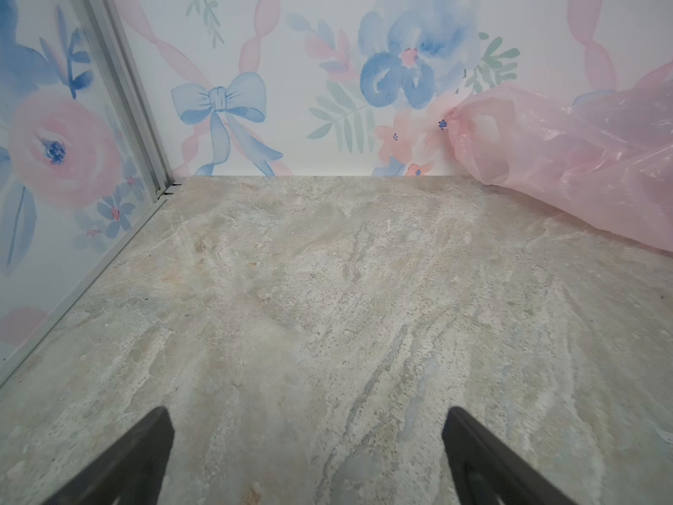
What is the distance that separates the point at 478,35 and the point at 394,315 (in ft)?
1.180

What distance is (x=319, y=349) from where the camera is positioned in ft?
0.700

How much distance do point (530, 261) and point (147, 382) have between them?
351 mm

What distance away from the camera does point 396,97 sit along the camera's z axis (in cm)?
41.6

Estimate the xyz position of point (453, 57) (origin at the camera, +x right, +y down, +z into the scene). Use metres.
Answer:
(0.152, -0.238, 0.393)

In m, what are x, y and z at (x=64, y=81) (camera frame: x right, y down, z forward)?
(-0.315, -0.186, 0.304)

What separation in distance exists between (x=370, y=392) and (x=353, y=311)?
6.7cm

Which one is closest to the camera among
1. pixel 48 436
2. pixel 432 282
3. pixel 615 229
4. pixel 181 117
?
pixel 48 436

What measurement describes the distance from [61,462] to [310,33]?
45.9 centimetres

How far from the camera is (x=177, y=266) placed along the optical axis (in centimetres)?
27.9

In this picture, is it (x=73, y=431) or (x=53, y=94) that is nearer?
(x=73, y=431)

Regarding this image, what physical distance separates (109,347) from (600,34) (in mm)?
621

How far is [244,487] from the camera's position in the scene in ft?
0.481

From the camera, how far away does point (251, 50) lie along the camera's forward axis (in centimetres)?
37.7

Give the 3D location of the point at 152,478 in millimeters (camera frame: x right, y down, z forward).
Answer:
(-53, 61, 75)

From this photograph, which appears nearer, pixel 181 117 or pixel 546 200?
pixel 546 200

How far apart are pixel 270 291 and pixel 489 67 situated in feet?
1.308

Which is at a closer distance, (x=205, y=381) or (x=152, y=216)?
(x=205, y=381)

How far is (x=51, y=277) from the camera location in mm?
286

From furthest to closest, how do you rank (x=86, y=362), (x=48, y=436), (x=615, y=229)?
(x=615, y=229) → (x=86, y=362) → (x=48, y=436)

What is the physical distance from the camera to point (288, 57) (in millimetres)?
384

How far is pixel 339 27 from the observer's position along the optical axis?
1.208 ft

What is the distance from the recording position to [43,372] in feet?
0.616
